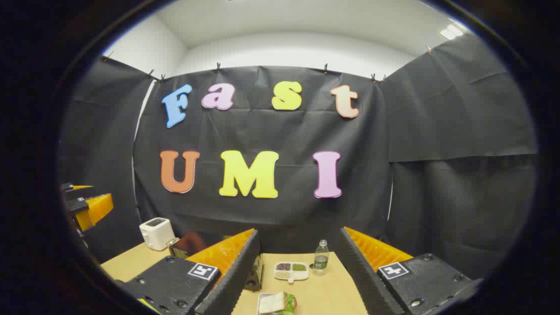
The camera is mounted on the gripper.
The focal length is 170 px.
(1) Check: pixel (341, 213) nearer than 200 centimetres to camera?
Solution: Yep
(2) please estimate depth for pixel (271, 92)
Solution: 99.3 centimetres
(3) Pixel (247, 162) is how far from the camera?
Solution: 92.1 centimetres
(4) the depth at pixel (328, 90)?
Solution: 97.2 centimetres
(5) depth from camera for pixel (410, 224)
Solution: 57.0 centimetres
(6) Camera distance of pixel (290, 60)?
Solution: 105.4 centimetres
